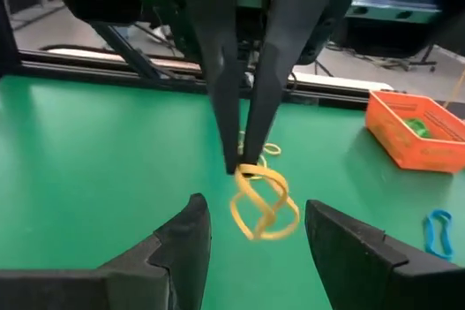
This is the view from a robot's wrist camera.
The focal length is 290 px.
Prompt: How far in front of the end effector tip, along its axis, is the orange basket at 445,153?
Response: approximately 25.5 centimeters

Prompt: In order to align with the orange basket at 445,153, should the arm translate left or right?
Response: right

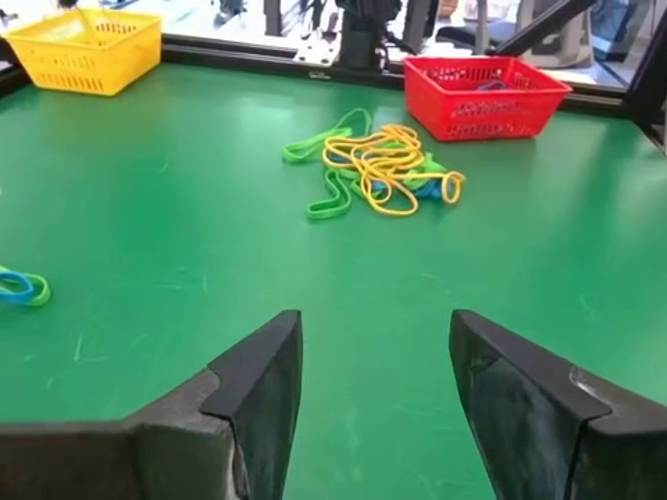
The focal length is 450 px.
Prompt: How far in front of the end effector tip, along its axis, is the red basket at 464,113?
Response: approximately 36.9 centimeters

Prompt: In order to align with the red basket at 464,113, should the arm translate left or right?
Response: right

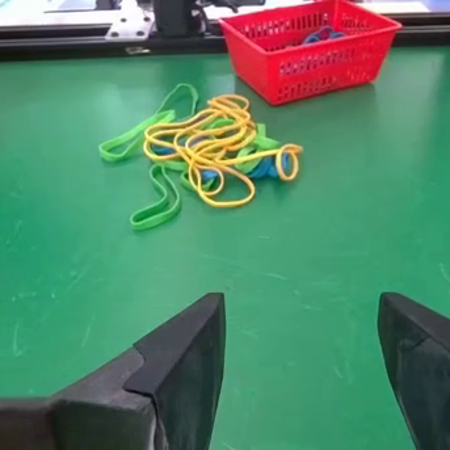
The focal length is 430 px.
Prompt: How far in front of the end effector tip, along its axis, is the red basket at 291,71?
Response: approximately 31.8 centimeters

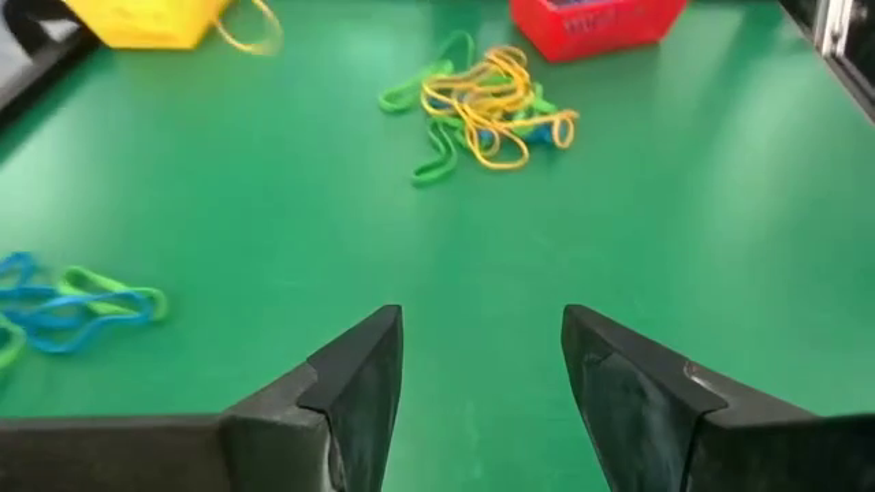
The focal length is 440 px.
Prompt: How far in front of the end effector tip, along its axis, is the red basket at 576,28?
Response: approximately 33.2 centimeters

